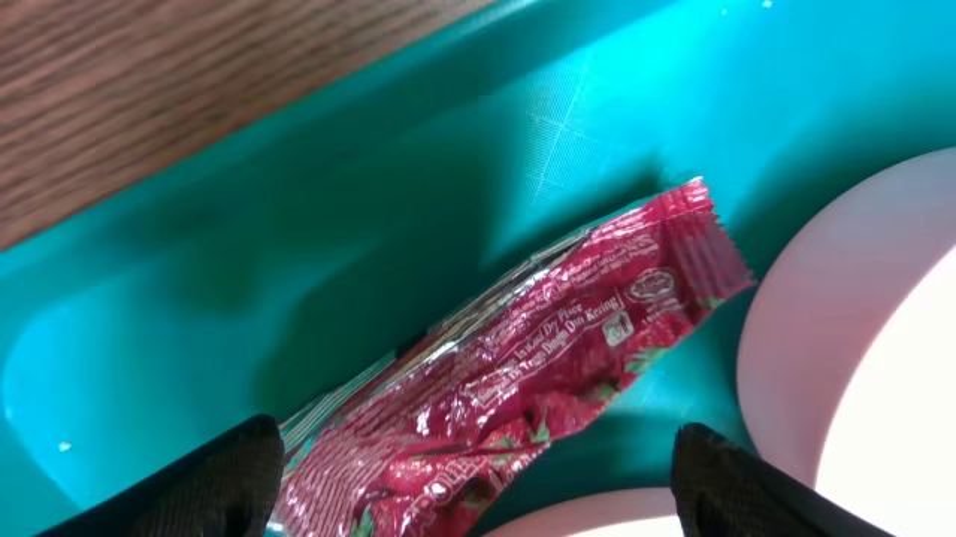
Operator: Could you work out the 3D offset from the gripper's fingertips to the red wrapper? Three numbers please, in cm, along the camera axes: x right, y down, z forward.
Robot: [1.1, -1.0, 1.7]
